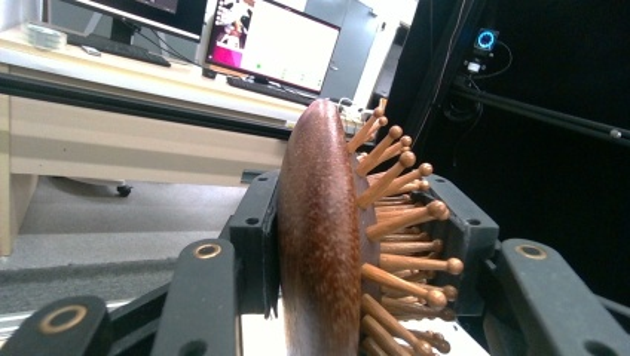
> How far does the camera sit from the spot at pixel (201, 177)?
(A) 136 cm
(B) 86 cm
A
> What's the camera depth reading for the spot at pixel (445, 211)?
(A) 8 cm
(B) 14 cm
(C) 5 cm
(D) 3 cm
A
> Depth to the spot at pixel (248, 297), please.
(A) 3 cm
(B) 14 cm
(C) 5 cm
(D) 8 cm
D
